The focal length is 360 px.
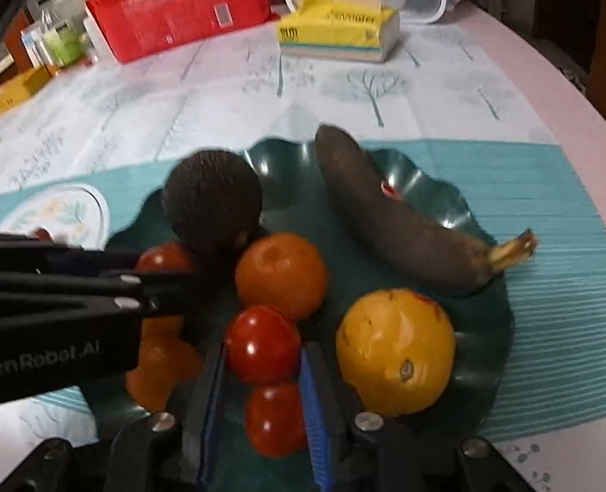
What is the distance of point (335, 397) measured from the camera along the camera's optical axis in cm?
8.7

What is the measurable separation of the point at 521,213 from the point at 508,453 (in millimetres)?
159

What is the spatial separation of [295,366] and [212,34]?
0.579m

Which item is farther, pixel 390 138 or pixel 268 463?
pixel 390 138

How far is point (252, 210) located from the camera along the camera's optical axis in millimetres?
197

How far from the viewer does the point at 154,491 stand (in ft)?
0.171

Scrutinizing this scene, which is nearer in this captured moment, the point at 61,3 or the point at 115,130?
the point at 115,130

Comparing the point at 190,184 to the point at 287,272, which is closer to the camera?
the point at 287,272

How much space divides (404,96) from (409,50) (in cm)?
12.8

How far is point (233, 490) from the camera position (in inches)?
5.04

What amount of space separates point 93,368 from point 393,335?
0.100 metres

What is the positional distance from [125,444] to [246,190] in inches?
5.99

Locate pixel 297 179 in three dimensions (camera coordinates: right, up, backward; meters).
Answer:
(-0.003, 0.045, -0.245)

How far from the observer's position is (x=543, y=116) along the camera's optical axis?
0.954 ft

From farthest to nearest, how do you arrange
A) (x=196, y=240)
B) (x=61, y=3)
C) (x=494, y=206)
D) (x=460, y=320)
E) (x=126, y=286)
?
(x=61, y=3) → (x=494, y=206) → (x=196, y=240) → (x=460, y=320) → (x=126, y=286)

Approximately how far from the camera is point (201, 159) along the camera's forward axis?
19.5 centimetres

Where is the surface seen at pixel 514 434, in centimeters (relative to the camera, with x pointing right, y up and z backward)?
(10.9, -9.1, -14.0)

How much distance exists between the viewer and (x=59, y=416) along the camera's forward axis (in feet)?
0.552

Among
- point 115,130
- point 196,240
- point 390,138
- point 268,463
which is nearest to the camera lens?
point 268,463

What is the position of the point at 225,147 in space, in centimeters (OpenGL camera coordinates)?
(-6.7, 8.8, -30.6)

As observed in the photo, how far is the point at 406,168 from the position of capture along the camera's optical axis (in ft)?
0.730

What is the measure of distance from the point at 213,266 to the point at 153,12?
495 mm

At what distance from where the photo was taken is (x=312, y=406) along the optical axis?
0.294 ft
